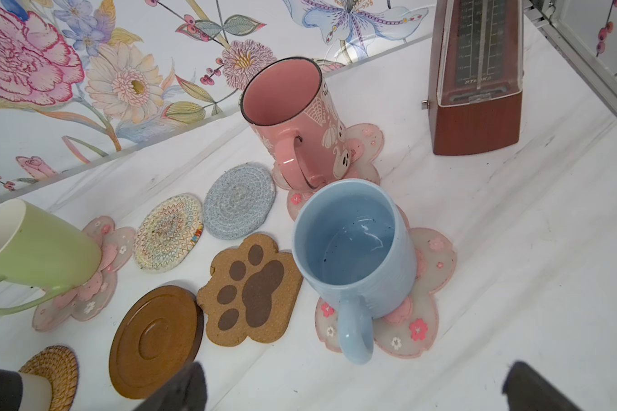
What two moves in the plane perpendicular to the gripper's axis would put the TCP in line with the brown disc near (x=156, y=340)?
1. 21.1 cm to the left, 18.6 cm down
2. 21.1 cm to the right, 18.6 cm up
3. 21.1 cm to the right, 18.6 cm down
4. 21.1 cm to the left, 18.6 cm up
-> 1.
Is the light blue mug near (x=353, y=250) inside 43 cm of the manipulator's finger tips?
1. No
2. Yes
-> 2.
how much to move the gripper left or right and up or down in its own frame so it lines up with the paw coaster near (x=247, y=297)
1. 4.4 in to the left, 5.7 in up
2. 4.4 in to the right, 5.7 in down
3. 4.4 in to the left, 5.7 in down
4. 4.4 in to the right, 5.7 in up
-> 3.
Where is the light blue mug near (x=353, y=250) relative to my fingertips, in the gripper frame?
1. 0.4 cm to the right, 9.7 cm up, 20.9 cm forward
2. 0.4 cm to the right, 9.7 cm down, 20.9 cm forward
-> 2.
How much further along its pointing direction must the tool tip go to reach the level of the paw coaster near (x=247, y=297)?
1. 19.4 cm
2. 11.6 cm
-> 1.
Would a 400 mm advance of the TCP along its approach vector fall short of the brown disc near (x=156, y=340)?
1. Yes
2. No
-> 2.
